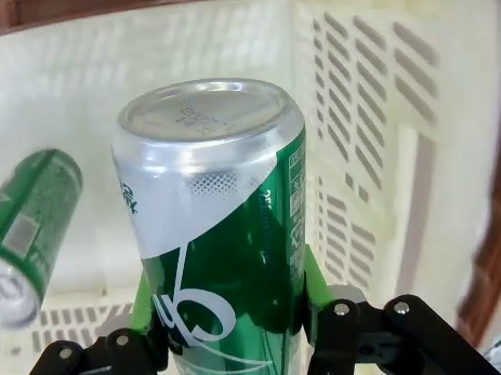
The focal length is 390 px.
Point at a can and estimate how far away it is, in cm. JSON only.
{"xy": [210, 150], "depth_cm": 7.9}
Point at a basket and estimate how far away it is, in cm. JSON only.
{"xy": [414, 179], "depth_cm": 17.8}
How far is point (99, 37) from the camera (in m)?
0.252
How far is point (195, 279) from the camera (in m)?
0.088
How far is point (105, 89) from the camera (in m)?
0.265
